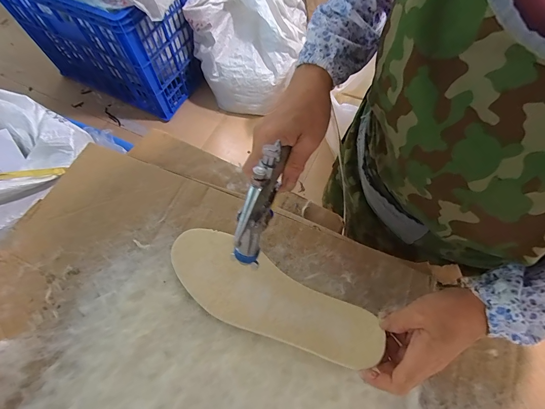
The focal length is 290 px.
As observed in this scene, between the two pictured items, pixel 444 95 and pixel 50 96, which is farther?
pixel 50 96

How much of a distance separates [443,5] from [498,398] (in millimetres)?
430

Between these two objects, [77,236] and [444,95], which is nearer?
[444,95]

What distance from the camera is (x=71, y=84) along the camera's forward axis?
1469 mm

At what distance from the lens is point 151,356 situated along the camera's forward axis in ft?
1.093

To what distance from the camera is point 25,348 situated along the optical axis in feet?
1.122

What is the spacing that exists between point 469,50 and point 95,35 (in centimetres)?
130.4

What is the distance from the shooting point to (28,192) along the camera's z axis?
48.4cm

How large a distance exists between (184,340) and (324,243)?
0.210m

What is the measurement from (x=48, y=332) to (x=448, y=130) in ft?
1.525

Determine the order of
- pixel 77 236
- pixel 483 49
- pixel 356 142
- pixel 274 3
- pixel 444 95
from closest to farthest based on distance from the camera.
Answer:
pixel 483 49
pixel 444 95
pixel 77 236
pixel 356 142
pixel 274 3

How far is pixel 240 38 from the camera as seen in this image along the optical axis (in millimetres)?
1235

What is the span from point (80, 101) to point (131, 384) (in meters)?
1.543

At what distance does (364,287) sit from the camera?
37.6 centimetres

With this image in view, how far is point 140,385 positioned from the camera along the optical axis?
323mm

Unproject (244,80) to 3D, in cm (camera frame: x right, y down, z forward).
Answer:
(-12.3, -54.0, 128.0)

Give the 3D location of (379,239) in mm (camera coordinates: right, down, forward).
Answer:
(171, 56, 470)

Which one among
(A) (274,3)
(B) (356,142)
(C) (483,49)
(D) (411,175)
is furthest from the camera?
(A) (274,3)

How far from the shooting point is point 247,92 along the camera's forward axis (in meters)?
1.308

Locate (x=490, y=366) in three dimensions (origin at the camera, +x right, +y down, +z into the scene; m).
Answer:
(0.272, 0.203, 0.368)

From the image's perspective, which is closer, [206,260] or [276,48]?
[206,260]

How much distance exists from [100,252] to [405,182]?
38.0 centimetres

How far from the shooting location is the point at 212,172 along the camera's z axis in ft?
1.556
